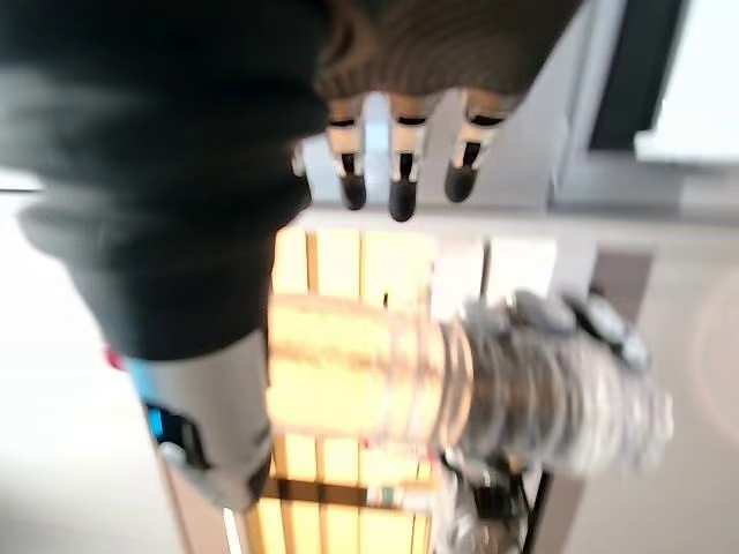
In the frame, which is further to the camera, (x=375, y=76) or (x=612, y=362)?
(x=612, y=362)

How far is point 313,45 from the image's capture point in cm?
5.6

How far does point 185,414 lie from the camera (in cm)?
7.9

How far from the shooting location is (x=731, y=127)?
0.376 m

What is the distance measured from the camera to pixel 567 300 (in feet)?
0.715

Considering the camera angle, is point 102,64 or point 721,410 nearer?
point 102,64

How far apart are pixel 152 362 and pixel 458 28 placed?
85 mm

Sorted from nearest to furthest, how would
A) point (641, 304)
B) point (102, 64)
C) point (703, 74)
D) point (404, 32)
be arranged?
point (102, 64) → point (404, 32) → point (703, 74) → point (641, 304)

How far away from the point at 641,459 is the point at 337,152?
0.671ft

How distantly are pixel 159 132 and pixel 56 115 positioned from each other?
0.042 ft

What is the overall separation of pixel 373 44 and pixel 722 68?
501 millimetres

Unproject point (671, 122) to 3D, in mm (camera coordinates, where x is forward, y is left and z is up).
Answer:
(401, -354, 191)

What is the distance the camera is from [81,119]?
0.047m

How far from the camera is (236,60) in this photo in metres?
0.049

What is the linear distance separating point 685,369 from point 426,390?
2.233 feet

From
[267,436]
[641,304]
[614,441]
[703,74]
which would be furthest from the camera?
[641,304]

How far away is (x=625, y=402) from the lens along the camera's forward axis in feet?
0.544

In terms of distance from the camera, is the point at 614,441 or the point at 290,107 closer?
the point at 290,107

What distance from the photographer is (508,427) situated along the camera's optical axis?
16.9 centimetres

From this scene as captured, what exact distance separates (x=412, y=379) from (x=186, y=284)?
125mm

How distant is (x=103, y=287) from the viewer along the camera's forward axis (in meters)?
0.062

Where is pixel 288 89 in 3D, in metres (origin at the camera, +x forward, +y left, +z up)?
(0.057, 0.010, 0.032)

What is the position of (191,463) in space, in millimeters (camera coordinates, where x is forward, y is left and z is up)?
(87, 38, -40)
